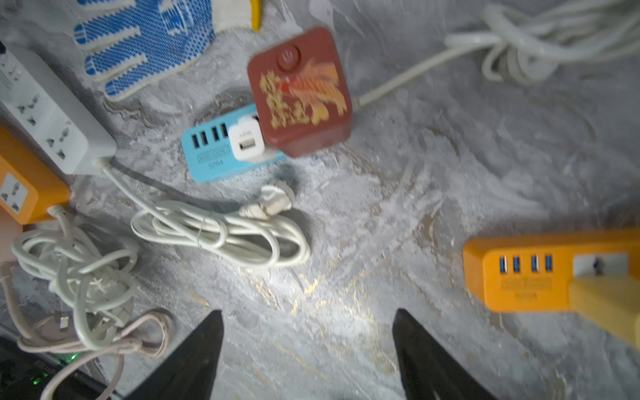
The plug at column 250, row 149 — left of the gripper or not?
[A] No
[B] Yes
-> [B]
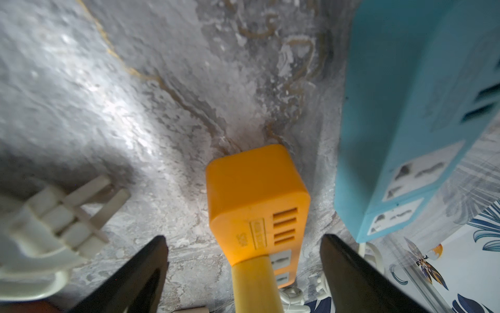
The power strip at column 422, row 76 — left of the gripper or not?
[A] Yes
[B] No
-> [B]
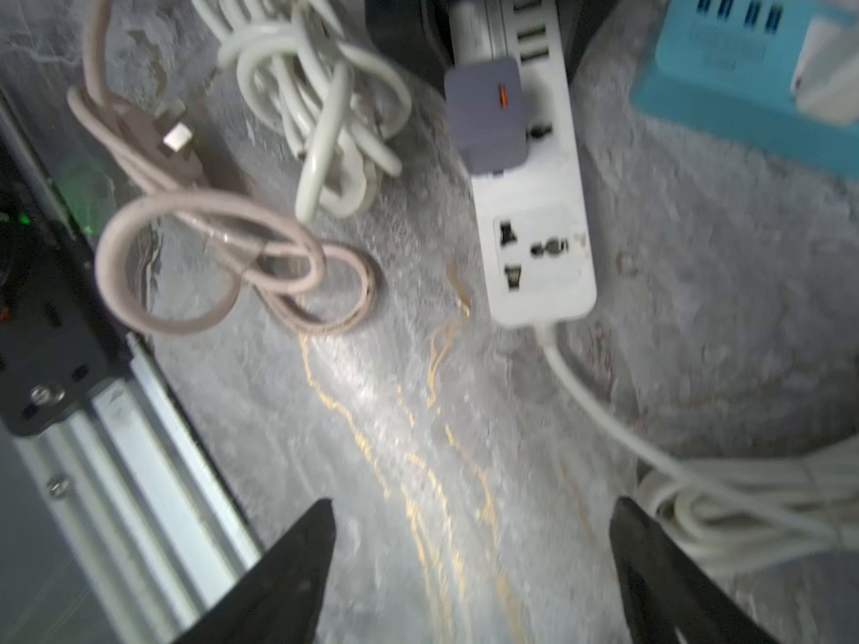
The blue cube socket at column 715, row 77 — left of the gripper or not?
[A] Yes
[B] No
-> [B]
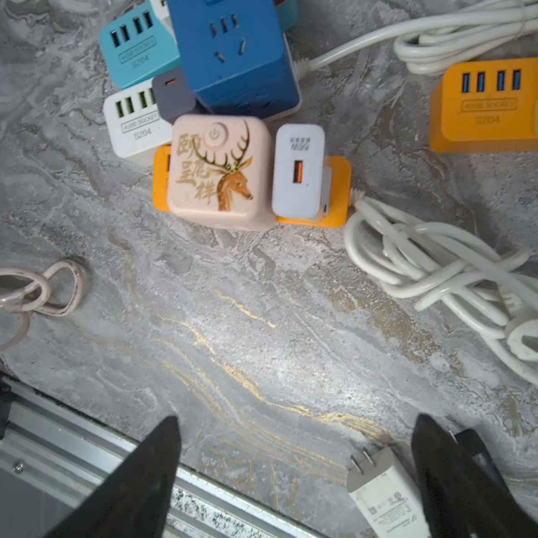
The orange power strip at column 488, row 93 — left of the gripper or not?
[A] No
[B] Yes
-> [A]
